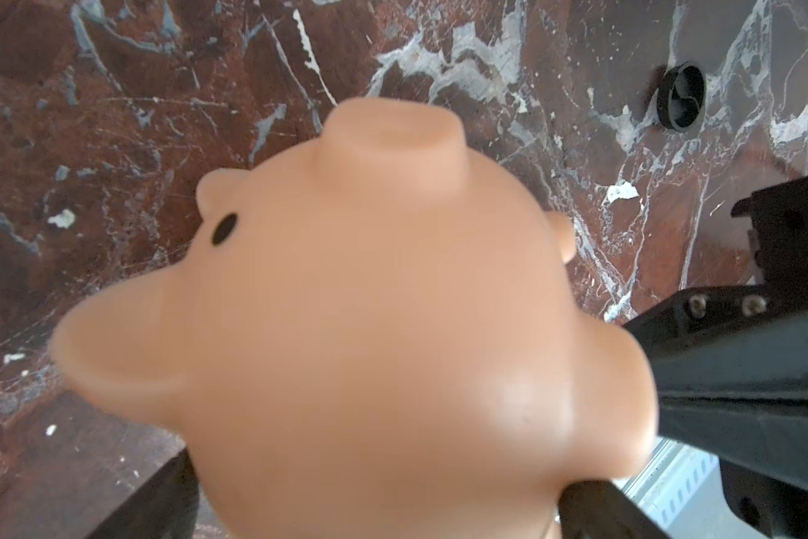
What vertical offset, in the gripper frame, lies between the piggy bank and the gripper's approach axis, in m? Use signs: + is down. -0.039
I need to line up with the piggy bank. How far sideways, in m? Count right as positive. +0.002
